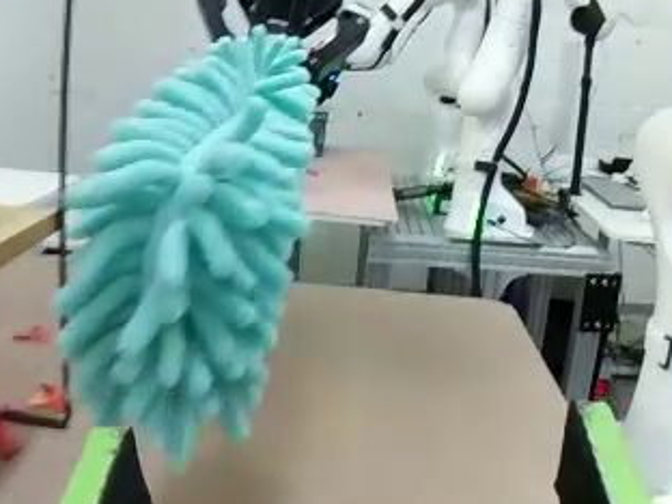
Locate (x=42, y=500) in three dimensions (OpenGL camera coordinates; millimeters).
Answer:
(-180, -155, -442)

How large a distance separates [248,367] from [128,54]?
3.275 metres

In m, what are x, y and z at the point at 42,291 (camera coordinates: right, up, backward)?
(-0.315, -0.044, -0.793)

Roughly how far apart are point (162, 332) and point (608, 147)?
3.396m

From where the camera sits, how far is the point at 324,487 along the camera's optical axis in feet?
1.626

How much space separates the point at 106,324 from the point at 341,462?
1.192 ft

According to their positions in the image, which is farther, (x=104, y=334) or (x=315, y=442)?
(x=315, y=442)

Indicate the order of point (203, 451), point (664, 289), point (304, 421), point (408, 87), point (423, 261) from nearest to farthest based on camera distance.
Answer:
point (203, 451) < point (304, 421) < point (664, 289) < point (423, 261) < point (408, 87)

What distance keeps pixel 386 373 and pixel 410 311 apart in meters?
0.175

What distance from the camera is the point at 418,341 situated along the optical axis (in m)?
0.770

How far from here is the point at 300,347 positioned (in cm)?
72.5

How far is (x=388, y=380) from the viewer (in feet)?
2.207

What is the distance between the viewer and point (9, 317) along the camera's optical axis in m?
0.716

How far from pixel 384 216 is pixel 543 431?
1176 millimetres

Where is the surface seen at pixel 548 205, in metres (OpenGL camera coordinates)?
(0.598, 0.128, -2.129)

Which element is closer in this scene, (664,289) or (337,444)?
(337,444)

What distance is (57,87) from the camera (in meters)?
3.189

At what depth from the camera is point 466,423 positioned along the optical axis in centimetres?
60.0

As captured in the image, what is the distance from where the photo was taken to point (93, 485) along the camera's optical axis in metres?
0.117

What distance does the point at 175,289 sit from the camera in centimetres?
18.4

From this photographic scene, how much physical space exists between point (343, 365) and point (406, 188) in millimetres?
1719

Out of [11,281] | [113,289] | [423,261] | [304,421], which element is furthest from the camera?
[423,261]

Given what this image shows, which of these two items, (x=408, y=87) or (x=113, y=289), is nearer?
(x=113, y=289)
